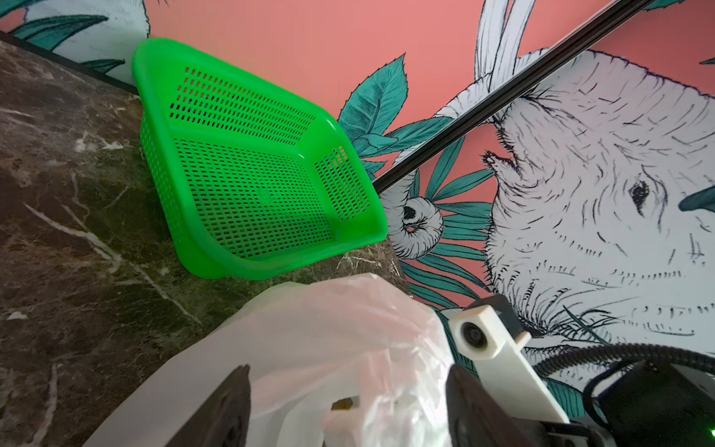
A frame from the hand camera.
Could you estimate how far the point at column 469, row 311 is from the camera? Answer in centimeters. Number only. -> 21.4
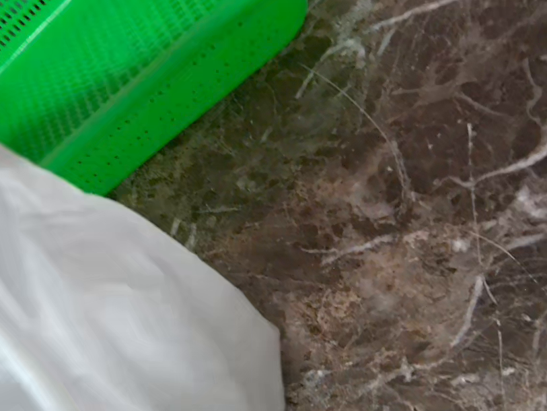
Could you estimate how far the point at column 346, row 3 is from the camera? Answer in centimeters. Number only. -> 35.1
